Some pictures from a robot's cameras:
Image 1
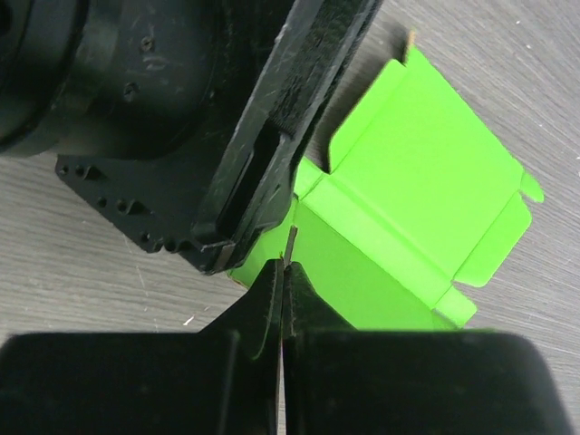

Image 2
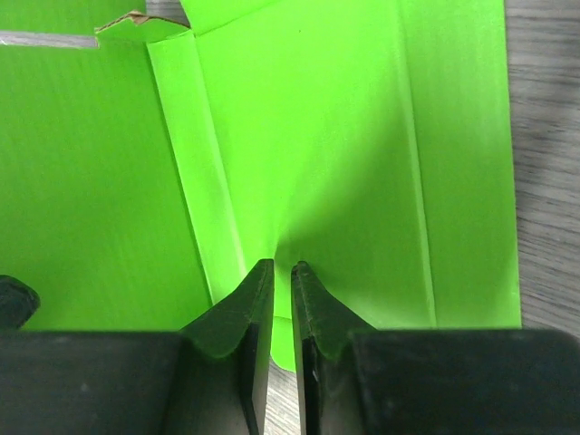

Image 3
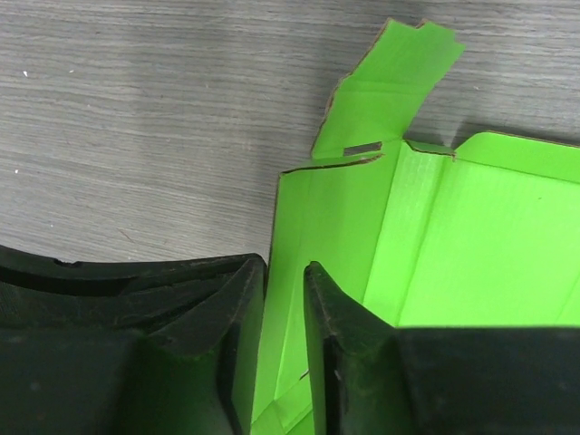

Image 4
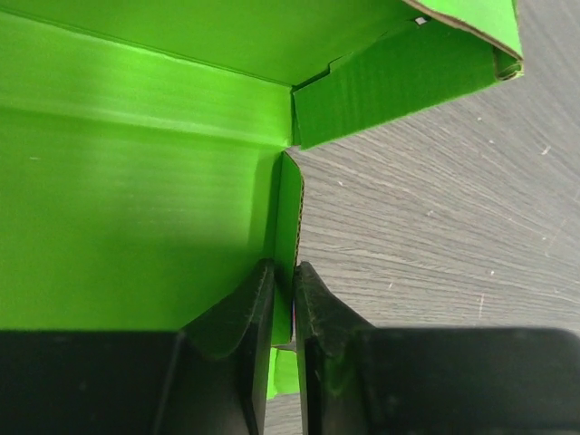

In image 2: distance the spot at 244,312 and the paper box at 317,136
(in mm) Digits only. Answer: 61
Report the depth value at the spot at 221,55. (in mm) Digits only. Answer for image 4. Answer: 119
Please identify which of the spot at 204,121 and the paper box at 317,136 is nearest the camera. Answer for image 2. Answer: paper box at 317,136
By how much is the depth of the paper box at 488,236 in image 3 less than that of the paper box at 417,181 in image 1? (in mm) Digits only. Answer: 50
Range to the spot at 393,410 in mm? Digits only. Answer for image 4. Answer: 31
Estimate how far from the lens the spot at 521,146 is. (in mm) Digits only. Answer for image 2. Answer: 94
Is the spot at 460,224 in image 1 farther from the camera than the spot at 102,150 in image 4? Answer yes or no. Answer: Yes.
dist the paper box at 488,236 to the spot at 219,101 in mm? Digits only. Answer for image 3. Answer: 161
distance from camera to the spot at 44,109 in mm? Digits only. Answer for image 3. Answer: 257
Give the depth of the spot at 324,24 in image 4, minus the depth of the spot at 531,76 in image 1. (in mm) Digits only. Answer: -195
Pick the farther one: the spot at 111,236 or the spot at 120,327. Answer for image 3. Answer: spot at 111,236
